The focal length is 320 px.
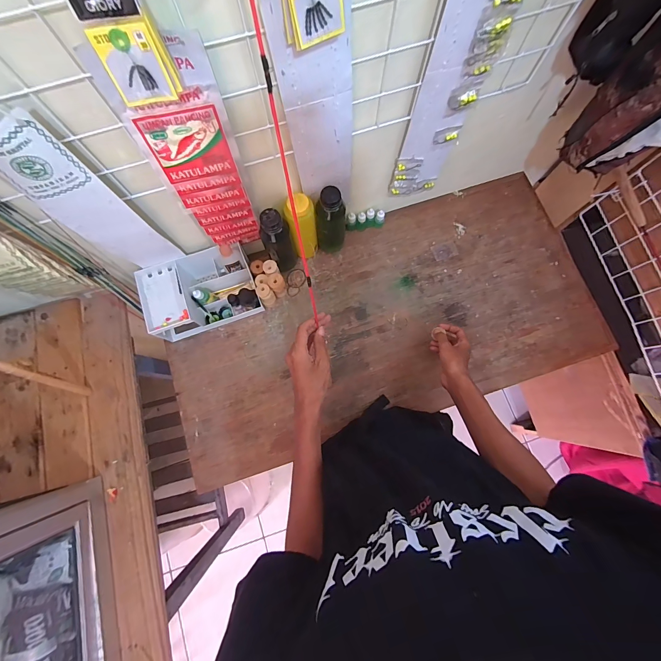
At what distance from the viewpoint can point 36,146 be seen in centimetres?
35.5

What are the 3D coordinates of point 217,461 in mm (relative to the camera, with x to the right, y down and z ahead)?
(-246, 284, 690)

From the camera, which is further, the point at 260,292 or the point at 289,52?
the point at 260,292

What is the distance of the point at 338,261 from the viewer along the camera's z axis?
0.779 m

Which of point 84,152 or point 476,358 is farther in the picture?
point 476,358

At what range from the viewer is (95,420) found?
62.4 centimetres

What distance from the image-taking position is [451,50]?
41.7cm

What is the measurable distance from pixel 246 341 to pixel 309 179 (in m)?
0.374

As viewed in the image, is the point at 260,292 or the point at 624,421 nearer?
the point at 260,292

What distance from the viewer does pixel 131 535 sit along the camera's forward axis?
1.914 feet

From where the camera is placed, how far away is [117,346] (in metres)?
0.647

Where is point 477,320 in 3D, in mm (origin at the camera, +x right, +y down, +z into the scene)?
(346, -23, 746)

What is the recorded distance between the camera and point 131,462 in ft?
1.997

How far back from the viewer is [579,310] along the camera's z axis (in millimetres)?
743

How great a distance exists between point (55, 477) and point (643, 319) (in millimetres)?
1284

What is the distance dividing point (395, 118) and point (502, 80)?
0.596 feet

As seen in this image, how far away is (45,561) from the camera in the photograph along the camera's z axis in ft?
1.692

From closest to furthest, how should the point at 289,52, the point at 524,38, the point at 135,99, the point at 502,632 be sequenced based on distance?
the point at 502,632 → the point at 135,99 → the point at 289,52 → the point at 524,38

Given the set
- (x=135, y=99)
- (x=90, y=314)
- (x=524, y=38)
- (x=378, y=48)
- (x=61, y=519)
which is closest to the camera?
(x=135, y=99)

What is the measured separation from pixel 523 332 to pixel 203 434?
762mm

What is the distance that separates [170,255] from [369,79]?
0.476 meters

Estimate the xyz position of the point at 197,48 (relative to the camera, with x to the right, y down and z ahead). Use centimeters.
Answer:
(-13.6, -28.9, 32.4)

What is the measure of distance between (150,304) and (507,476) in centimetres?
72.5
